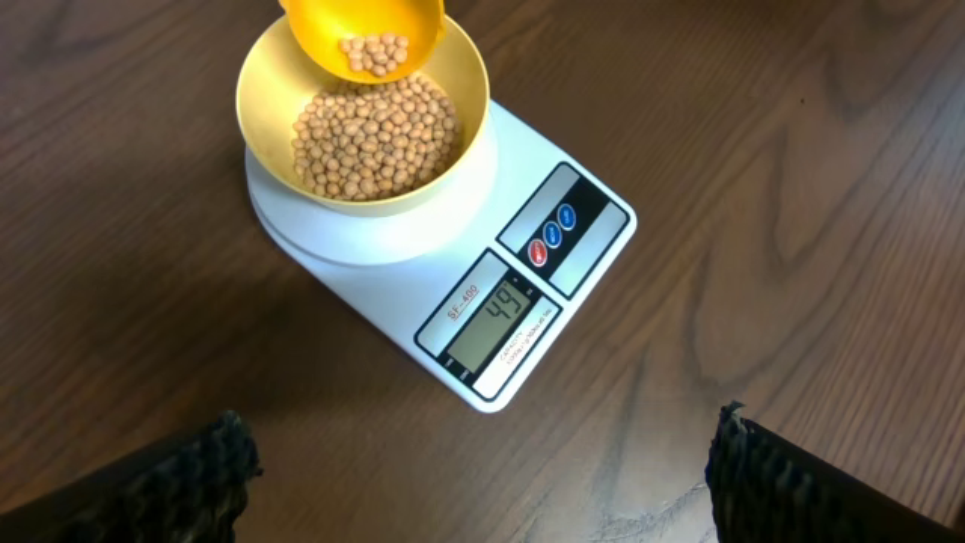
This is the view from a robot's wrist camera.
Input: Homework: in the wrist camera image, how far above or below the gripper axis is the yellow scoop seen at [367, 38]?
Output: up by 7.0 cm
Input: How far does the TCP still need to travel forward to reach the level of the scale seen at [453, 264]?
Output: 17.8 cm
Input: Does the yellow scoop seen at [367, 38] appear on the left or right relative to the tool tip?
Output: left
Input: how far in front of the tool tip is the yellow scoop seen at [367, 38], along the approach
Output: 21.7 cm
Input: how much do we shift the wrist sideways to center the fingers on the scale seen at [453, 264]
Output: left by 1.8 cm
